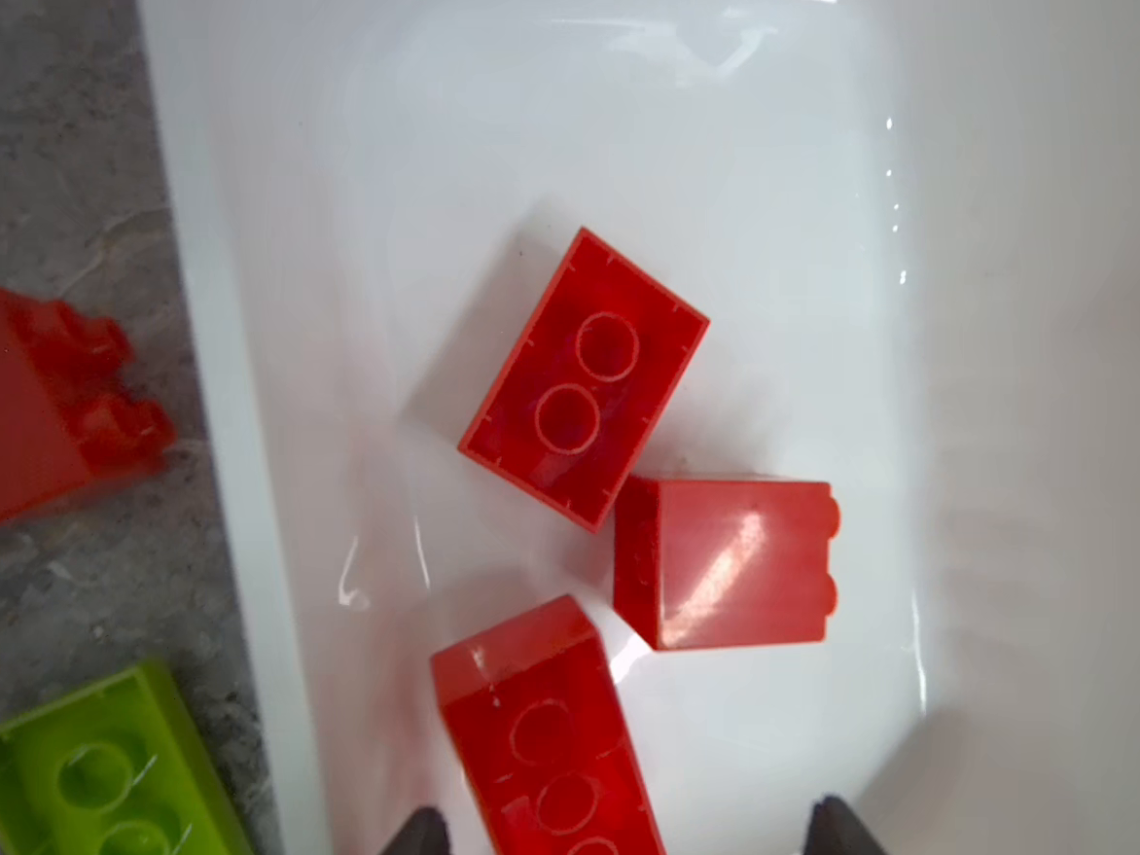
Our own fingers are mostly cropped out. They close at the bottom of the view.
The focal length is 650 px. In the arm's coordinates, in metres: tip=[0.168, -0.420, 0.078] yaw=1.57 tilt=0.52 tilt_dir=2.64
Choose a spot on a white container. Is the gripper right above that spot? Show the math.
White container: at (842, 86)
Where the gripper would land: (569, 741)
Error right in the picture ≈ 0.075 m
Error up in the picture ≈ 0.141 m
Picture right, in the arm's axes = (cos(yaw), sin(yaw)) = (cos(1.57), sin(1.57)) = (0.001, 1.000)
Picture up, in the arm's axes = (-sin(yaw), cos(yaw)) = (-1.000, 0.001)
Move = error right · picture right + error up · picture up = 0.075 · (0.001, 1.000) + 0.141 · (-1.000, 0.001) = (-0.141, 0.075) m
New position = tip + move = (0.168, -0.420) + (-0.141, 0.075) = (0.027, -0.345) m
Distance to move = √((-0.141)² + 0.075²) = 0.160 m
Lined up (within 0.02 m)? 0.160 ≥ 0.02, so no
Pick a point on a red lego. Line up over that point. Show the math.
Red lego: at (524, 681)
Where the gripper would land: (569, 741)
Error right in the picture ≈ -0.009 m
Error up in the picture ≈ 0.013 m
Picture right, in the arm's axes = (cos(yaw), sin(yaw)) = (cos(1.57), sin(1.57)) = (0.001, 1.000)
Picture up, in the arm's axes = (-sin(yaw), cos(yaw)) = (-1.000, 0.001)
Move = error right · picture right + error up · picture up = -0.009 · (0.001, 1.000) + 0.013 · (-1.000, 0.001) = (-0.013, -0.009) m
New position = tip + move = (0.168, -0.420) + (-0.013, -0.009) = (0.155, -0.429) m
Distance to move = √((-0.013)² + (-0.009)²) = 0.016 m
Already lined up (within 0.02 m)? 0.016 < 0.02, so yes
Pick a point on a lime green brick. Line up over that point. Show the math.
Lime green brick: at (96, 786)
Where the gripper would land: (569, 741)
Error right in the picture ≈ -0.088 m
Error up in the picture ≈ -0.006 m
Picture right, in the arm's axes = (cos(yaw), sin(yaw)) = (cos(1.57), sin(1.57)) = (0.001, 1.000)
Picture up, in the arm's axes = (-sin(yaw), cos(yaw)) = (-1.000, 0.001)
Move = error right · picture right + error up · picture up = -0.088 · (0.001, 1.000) + (-0.006) · (-1.000, 0.001) = (0.006, -0.088) m
New position = tip + move = (0.168, -0.420) + (0.006, -0.088) = (0.174, -0.508) m
Distance to move = √(0.006² + (-0.088)²) = 0.088 m
Already lined up (within 0.02 m)? 0.088 ≥ 0.02, so no
